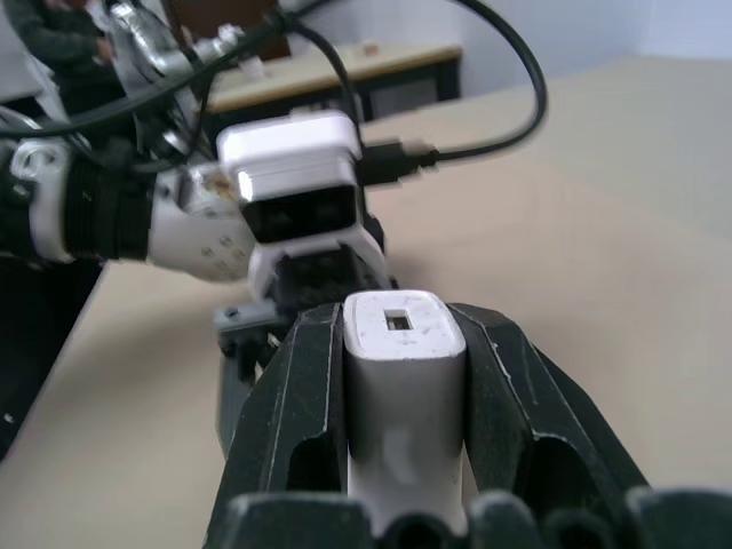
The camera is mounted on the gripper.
Where along the depth axis is point (x=295, y=236), counting from the camera? 18.7 cm.
which one closer to camera, point (x=46, y=418) or point (x=538, y=380)? Point (x=538, y=380).
In this picture, how far from the camera is point (x=375, y=484)? 8.5 cm.
how far away is point (x=268, y=219) from the camera in this shot 16.6 cm.
Checking: how far is point (x=61, y=135) from my camera right now? 18.2 cm.
